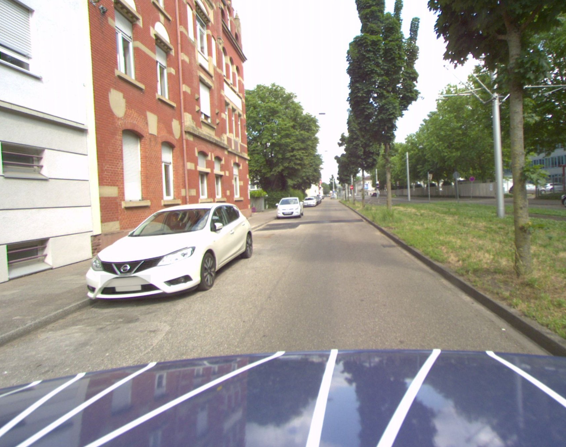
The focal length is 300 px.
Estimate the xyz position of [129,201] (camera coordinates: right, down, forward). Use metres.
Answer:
(-4.98, -0.78, 11.16)

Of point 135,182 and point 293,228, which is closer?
point 135,182

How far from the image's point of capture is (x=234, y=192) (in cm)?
2125

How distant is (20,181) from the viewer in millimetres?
7567

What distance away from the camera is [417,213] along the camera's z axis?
18.0 m

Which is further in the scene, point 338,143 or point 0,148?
point 338,143

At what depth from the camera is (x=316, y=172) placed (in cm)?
6748

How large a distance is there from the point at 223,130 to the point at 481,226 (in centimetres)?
1506

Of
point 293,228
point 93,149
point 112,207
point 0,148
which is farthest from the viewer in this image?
point 293,228

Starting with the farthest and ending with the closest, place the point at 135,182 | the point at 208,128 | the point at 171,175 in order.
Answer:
1. the point at 208,128
2. the point at 171,175
3. the point at 135,182

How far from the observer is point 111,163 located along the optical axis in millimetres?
9950

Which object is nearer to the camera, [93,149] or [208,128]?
[93,149]

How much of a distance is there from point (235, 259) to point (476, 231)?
810 centimetres

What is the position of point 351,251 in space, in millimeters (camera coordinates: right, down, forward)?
(2035, 835, 8757)

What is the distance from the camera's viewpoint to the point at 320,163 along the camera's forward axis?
68.2 metres

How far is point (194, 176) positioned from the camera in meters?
14.9

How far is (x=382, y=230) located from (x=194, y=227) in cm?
714

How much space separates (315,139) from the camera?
4257 centimetres

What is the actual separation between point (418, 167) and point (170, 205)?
1850 inches

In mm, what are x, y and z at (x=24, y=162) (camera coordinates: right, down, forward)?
(-5531, -1385, 7615)

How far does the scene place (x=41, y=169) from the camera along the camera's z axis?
7930 mm

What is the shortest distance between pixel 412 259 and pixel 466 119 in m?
37.1

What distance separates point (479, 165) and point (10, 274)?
42.0 meters
